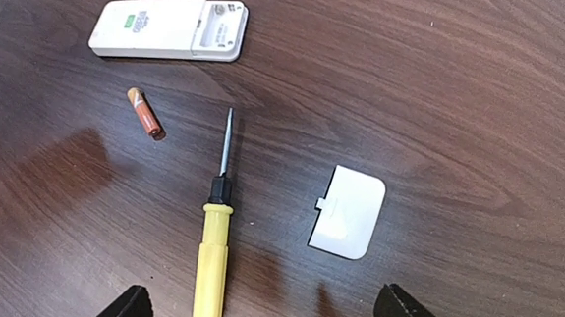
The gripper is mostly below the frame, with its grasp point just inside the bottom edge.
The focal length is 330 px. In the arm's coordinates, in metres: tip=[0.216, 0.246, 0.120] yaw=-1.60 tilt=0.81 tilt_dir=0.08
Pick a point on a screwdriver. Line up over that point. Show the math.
Screwdriver: at (212, 248)
Going straight down, the gripper lands at: (285, 282)
Error right in the image ≈ -0.043 m
Error up in the image ≈ 0.023 m
Image right, in the arm's axes = (cos(yaw), sin(yaw)) = (cos(-1.60), sin(-1.60)) = (-0.029, -1.000)
Image up, in the arm's axes = (-sin(yaw), cos(yaw)) = (1.000, -0.029)
Move = error right × image right + error up × image up = -0.043 × (-0.029, -1.000) + 0.023 × (1.000, -0.029) = (0.024, 0.042) m
Goal = tip + move = (0.216, 0.246) + (0.024, 0.042) = (0.240, 0.288) m
Distance to move = √(0.024² + 0.042²) = 0.048 m
Already lined up (within 0.02 m)? 0.048 ≥ 0.02, so no
